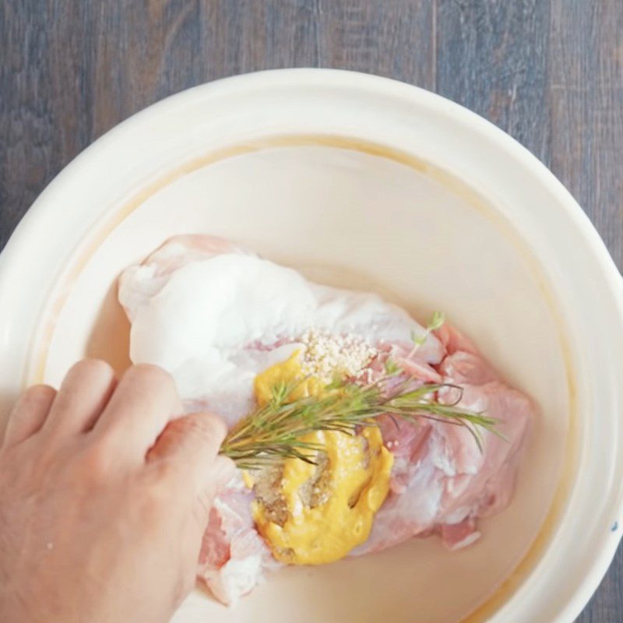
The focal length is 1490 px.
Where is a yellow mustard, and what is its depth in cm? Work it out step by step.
Pixel: (334, 487)
Edge pixels: (297, 353), (329, 561)
Span in pixels = √((329 − 297)² + (561 − 353)²) = 210 px
Physical span ≈ 10.5 cm
Depth = focal length × physical span ÷ span in pixels = 1490 × 10.5 ÷ 210 = 74.5 cm
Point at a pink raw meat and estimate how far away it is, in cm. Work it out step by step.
Pixel: (418, 447)
Edge pixels: (128, 316), (512, 481)
Span in pixels = √((512 − 128)² + (481 − 316)²) = 418 px
Physical span ≈ 21.1 cm
Depth = focal length × physical span ÷ span in pixels = 1490 × 21.1 ÷ 418 = 75.2 cm
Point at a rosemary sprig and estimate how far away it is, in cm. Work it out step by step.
Pixel: (342, 417)
Edge pixels: (225, 438), (491, 417)
Span in pixels = √((491 − 225)² + (438 − 417)²) = 267 px
Physical span ≈ 12.9 cm
Depth = focal length × physical span ÷ span in pixels = 1490 × 12.9 ÷ 267 = 72.0 cm
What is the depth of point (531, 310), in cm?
74.1
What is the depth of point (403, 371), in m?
0.75
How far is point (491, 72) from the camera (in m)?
0.84
